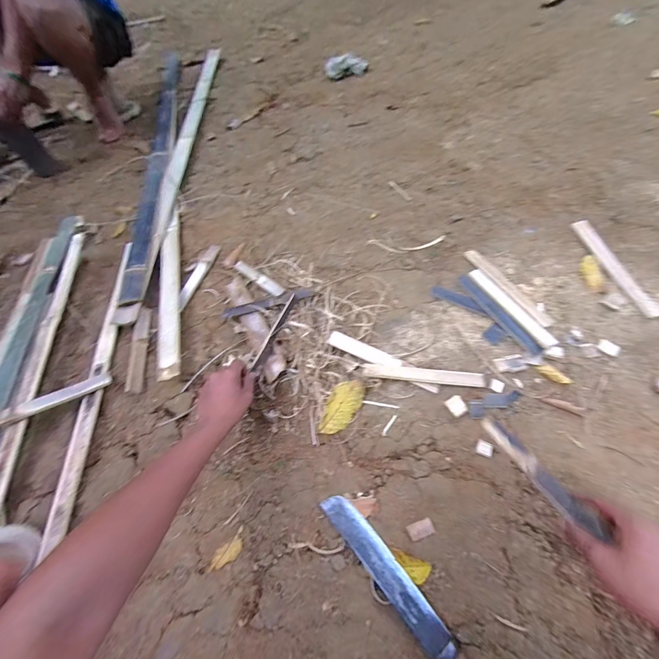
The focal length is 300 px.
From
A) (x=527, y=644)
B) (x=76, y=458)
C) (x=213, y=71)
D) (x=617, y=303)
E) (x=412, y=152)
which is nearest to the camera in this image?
(x=527, y=644)

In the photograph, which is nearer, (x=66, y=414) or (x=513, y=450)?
(x=513, y=450)

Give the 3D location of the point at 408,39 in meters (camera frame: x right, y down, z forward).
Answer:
(0.410, -1.500, 1.542)

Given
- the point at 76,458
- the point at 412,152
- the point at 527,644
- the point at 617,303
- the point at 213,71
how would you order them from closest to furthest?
1. the point at 527,644
2. the point at 76,458
3. the point at 617,303
4. the point at 412,152
5. the point at 213,71

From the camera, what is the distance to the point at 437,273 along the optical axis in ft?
2.225

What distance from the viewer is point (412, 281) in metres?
0.670

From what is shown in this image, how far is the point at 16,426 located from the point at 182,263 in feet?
1.530

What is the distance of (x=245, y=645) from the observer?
39.7cm

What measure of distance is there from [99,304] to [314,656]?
0.872 metres

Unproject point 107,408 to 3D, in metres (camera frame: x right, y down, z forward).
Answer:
(-0.461, 0.163, 0.617)

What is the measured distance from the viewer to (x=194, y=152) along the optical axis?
1041 mm

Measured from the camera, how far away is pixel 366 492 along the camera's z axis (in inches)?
18.53

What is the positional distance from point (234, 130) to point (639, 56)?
182.3cm

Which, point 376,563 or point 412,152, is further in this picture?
point 412,152

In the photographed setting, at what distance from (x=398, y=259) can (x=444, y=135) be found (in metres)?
0.626

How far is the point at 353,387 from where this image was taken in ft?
1.734

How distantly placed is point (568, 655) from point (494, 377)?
35.8 centimetres

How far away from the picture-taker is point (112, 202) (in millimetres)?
982

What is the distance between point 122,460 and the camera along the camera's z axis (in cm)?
56.1

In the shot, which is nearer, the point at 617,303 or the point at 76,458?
the point at 76,458

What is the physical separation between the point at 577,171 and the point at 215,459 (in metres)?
1.143

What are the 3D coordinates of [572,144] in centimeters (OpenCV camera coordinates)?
(74.2, -56.4, 91.0)

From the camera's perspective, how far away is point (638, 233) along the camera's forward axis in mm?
707
